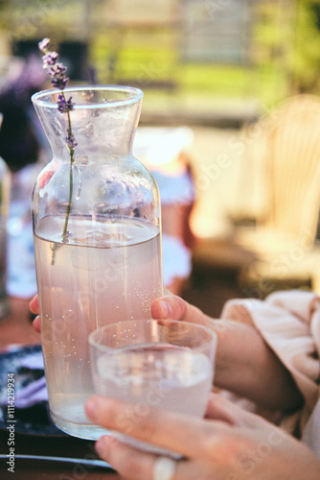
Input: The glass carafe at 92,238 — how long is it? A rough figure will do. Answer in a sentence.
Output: It's about 26 centimetres long.
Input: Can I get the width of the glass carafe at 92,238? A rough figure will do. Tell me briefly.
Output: Roughly 9 centimetres.
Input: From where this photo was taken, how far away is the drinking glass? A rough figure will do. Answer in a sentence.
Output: That's 59 centimetres.
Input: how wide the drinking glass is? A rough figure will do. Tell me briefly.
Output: Probably around 8 centimetres.
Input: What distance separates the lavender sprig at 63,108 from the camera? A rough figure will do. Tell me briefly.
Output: About 66 centimetres from the camera.
